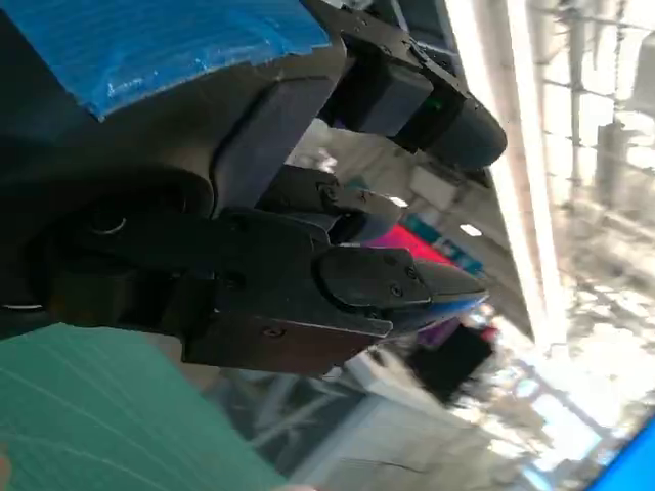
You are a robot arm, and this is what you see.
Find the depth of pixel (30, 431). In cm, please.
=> approx. 26.4 cm
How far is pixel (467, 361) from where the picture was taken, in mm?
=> approx. 1543 mm
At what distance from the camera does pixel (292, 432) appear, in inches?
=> approx. 49.5 in
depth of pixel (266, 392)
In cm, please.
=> approx. 130.3 cm
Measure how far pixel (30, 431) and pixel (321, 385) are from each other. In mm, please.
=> approx. 1036 mm
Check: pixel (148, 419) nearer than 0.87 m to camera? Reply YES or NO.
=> YES
